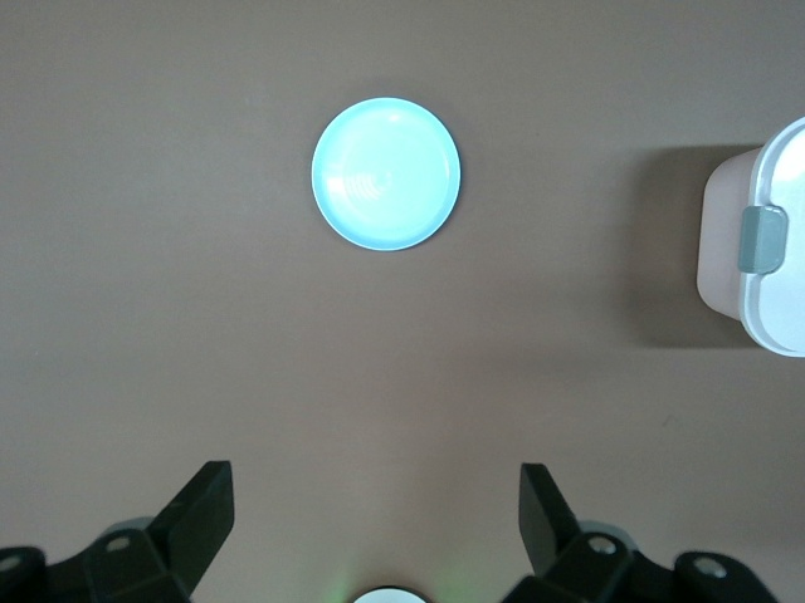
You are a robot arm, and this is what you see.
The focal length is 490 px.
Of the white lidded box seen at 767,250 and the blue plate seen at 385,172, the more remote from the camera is the blue plate.
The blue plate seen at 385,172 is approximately 0.19 metres in width.
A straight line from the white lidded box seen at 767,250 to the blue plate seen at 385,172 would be 0.42 metres long.
